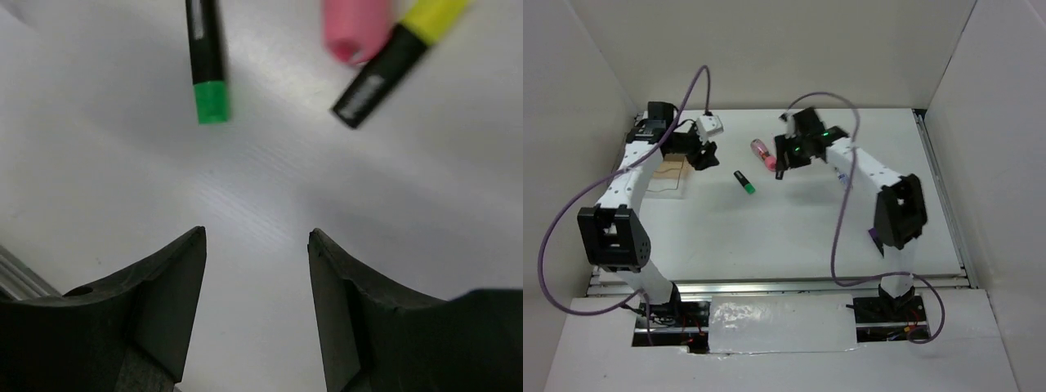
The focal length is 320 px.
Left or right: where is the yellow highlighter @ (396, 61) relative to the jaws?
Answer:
Right
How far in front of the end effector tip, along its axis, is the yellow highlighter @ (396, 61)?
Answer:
0.122 m
